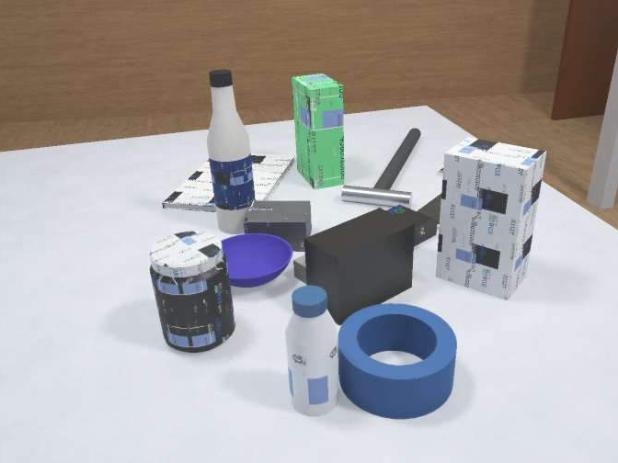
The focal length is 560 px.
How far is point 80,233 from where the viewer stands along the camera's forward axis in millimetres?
862

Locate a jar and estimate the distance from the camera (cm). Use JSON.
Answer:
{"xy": [192, 291], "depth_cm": 56.3}

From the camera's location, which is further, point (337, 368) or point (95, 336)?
point (95, 336)

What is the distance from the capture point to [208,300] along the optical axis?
22.64 inches

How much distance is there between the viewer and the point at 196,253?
22.48 inches

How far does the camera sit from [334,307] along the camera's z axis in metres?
0.63

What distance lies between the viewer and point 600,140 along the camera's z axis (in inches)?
84.36

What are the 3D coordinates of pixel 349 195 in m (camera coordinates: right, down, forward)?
(0.066, -0.058, 0.901)

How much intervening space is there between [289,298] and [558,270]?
1.129ft

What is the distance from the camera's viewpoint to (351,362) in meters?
0.51

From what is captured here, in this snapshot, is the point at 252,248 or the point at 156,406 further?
the point at 252,248

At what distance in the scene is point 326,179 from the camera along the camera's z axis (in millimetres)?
966

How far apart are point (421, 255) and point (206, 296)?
0.32m

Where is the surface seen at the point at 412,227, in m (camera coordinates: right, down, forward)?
(0.120, -0.005, 0.653)

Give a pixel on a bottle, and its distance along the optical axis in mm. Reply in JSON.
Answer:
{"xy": [312, 353], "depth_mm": 483}

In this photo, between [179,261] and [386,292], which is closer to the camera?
[179,261]

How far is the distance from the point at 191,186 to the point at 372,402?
1.917 feet

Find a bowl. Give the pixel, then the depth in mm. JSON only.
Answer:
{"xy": [256, 258], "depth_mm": 762}

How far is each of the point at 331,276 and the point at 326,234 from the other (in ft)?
0.17

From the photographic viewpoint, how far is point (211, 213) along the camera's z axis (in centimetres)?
90.4
